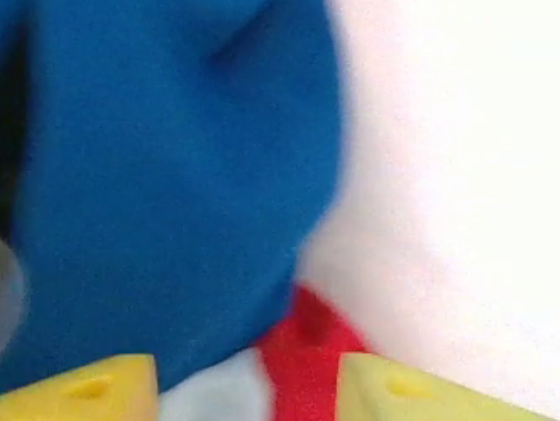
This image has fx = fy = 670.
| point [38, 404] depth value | 7.6 centimeters. |
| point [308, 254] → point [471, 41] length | 8.3 centimeters. |
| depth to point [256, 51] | 18.2 centimeters. |
